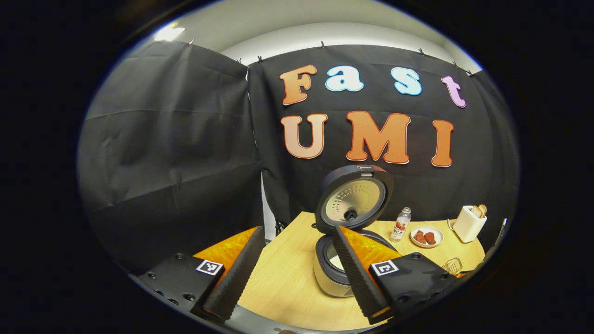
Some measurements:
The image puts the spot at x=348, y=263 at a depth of 87 mm.
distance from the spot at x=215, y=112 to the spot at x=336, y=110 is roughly 715 mm
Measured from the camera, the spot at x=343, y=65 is 694 mm away.
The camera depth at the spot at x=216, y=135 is 754 mm.
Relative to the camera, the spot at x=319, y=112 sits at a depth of 818 mm.
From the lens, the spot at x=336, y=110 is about 771 mm away.
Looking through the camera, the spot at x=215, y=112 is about 739 mm away.
